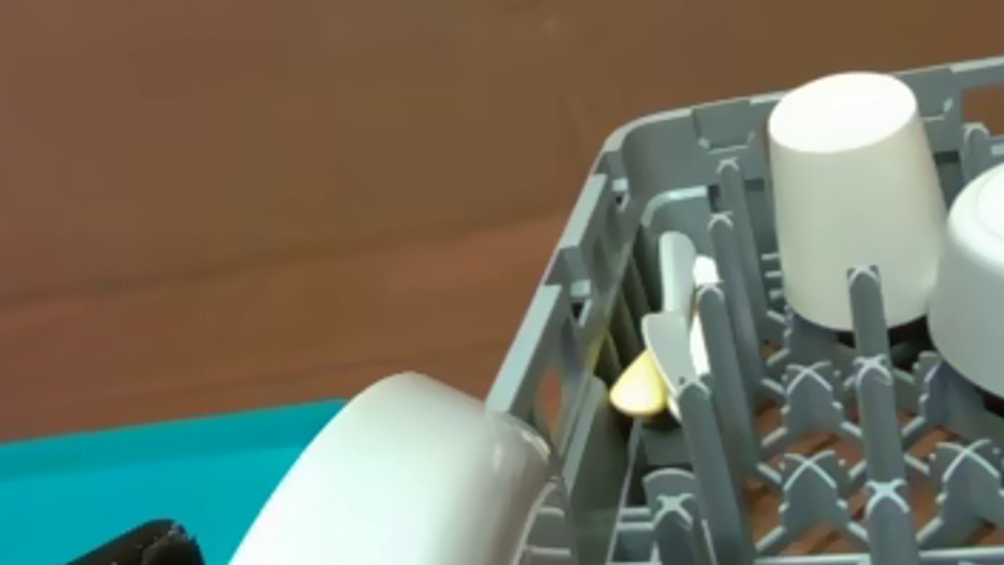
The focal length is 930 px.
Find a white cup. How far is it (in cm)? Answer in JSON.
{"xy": [857, 189], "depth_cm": 33.9}
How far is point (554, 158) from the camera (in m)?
0.640
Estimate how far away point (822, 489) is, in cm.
30.6
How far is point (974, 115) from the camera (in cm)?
44.2
